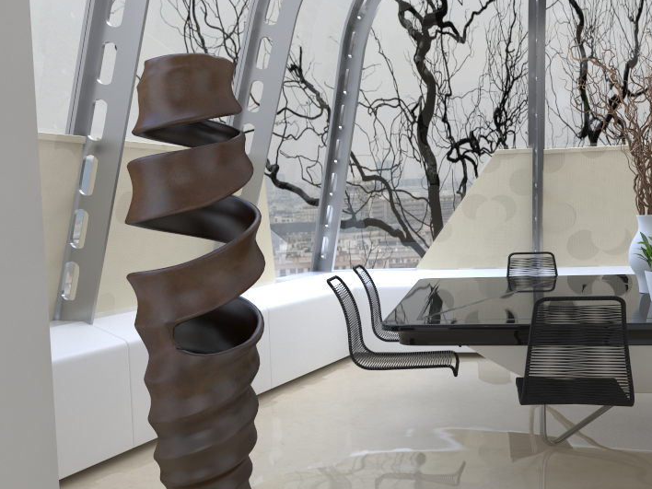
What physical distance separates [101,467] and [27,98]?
2.40 m

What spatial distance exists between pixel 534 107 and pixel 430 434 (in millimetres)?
3362

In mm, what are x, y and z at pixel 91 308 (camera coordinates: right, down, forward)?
(-1271, 349, 4372)

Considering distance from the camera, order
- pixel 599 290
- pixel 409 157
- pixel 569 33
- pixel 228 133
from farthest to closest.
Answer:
pixel 409 157 → pixel 569 33 → pixel 599 290 → pixel 228 133

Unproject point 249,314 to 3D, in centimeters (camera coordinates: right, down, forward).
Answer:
(-29, 26, 304)

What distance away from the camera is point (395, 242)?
7496 millimetres

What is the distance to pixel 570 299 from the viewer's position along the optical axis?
10.4 feet

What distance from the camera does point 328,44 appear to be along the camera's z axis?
6698 mm

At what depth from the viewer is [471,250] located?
7.34 metres

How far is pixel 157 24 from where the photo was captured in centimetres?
472

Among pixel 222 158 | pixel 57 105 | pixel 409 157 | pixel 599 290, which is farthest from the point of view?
pixel 409 157

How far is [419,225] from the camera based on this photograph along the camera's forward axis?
7408mm

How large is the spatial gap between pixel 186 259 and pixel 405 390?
1797 millimetres

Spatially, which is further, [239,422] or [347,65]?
[347,65]

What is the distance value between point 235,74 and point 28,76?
3279mm

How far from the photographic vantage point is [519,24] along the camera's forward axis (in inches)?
264

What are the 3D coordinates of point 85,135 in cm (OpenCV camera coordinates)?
(-128, -58, 432)

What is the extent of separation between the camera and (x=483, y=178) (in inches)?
280

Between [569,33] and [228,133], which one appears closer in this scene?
[228,133]

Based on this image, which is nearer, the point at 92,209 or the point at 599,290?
the point at 92,209

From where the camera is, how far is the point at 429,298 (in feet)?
15.4

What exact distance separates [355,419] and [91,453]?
1.67 meters

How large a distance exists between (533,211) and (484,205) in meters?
0.42
